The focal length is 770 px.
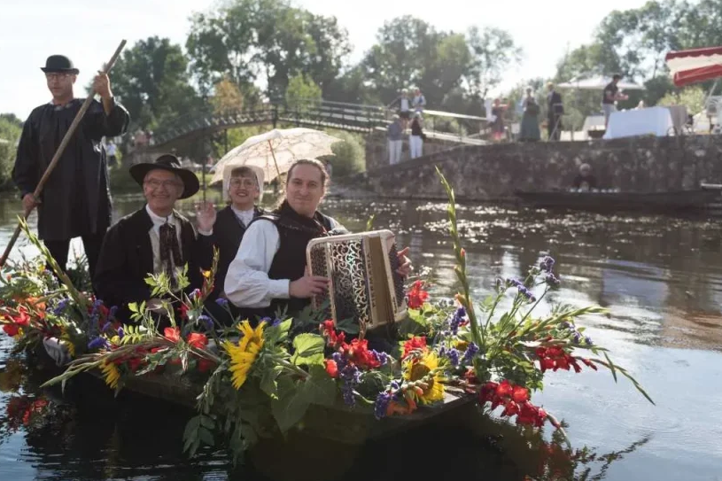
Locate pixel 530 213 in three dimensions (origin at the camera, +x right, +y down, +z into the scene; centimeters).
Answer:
(473, -75, 2149)

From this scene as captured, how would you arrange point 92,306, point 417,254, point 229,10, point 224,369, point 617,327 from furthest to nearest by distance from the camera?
point 229,10 → point 417,254 → point 617,327 → point 92,306 → point 224,369

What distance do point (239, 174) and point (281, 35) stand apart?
65515 millimetres

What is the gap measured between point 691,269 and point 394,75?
69.8 metres

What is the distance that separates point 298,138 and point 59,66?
6.63 feet

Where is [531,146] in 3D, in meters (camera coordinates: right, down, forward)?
(5.56, -3.07, 25.09)

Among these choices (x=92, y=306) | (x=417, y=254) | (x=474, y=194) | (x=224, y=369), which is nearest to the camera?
(x=224, y=369)

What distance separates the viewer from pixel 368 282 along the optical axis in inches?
169

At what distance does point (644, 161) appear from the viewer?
22854mm

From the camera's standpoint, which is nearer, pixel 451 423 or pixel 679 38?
pixel 451 423

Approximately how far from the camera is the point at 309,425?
3949 mm

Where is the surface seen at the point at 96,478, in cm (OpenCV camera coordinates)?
(-140, 126, 405)

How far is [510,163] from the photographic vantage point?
25.7 metres

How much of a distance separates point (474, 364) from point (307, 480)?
1.06 m

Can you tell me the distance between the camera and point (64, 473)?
4120 mm

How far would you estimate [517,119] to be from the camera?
41669 millimetres

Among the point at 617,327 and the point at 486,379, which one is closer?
the point at 486,379

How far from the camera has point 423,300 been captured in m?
5.22

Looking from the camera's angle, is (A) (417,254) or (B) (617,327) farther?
(A) (417,254)

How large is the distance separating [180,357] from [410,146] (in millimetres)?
25702

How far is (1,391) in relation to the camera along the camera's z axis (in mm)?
5443

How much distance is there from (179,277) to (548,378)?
2965 mm

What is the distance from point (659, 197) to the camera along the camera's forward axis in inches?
824
